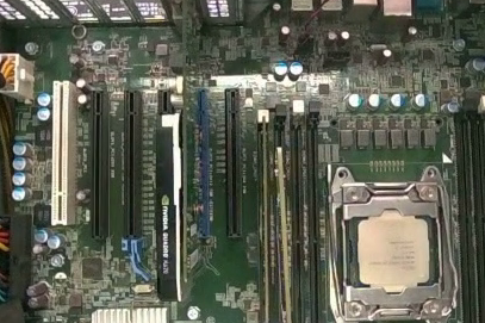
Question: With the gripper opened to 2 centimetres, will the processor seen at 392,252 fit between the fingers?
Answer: No.

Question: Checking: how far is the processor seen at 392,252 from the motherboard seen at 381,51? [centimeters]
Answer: 12

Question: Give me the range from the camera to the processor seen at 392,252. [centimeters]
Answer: 28

